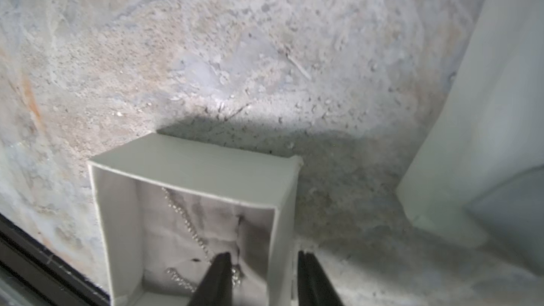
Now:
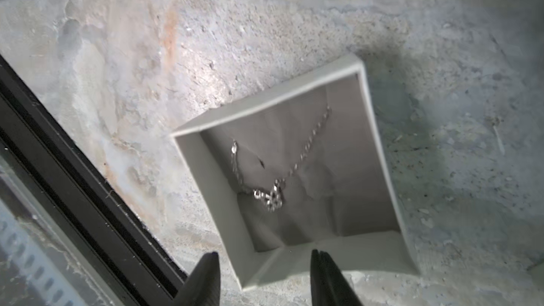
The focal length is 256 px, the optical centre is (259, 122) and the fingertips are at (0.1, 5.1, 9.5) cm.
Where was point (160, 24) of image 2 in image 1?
[21, 93]
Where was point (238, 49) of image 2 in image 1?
[77, 86]
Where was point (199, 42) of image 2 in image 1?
[51, 95]
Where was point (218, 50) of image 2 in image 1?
[65, 94]
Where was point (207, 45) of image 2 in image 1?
[57, 94]
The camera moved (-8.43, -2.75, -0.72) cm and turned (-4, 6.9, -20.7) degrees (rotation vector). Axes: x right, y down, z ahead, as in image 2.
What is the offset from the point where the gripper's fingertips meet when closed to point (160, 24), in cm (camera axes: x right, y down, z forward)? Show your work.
In image 1: (21, 93)
Lens distortion: small
Without the rotation = (21, 93) rotated by (4, -6.9, 20.7) degrees = (-16, -32)
Shift in x = -16 − 160 = -176 px
Pixels from centre = -16 − 259 = -275 px
Depth = (focal length × move right − pixels from centre × move ahead) / shift = (256 × (-8.43) − (-275) × (-0.72)) / (-176) = (-2158.08 − 198) / (-176) = -2356.08 / (-176) = 13.4 cm
Right of the camera ≈ -5.2 cm
Down from the camera ≈ -4.8 cm
From the fingertips = (right, down, depth) − fingertips = (-5.2, -4.8, 13.4) − (0.1, 5.1, 9.5) = (-5.3, -9.9, 3.9) cm
Between the fingers? no
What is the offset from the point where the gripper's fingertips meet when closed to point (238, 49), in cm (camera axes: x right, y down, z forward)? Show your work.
In image 1: (77, 86)
Lens distortion: small
Without the rotation = (77, 86) rotated by (4, -6.9, 20.7) degrees = (54, -12)
Shift in x = 54 − 238 = -184 px
Pixels from centre = 54 − 259 = -205 px
Depth = (focal length × move right − pixels from centre × move ahead) / shift = (256 × (-8.43) − (-205) × (-0.72)) / (-184) = (-2158.08 − 147.6) / (-184) = -2305.68 / (-184) = 12.5 cm
Right of the camera ≈ -1.0 cm
Down from the camera ≈ -3.4 cm
From the fingertips = (right, down, depth) − fingertips = (-1.0, -3.4, 12.5) − (0.1, 5.1, 9.5) = (-1.1, -8.5, 3.0) cm
Between the fingers? no
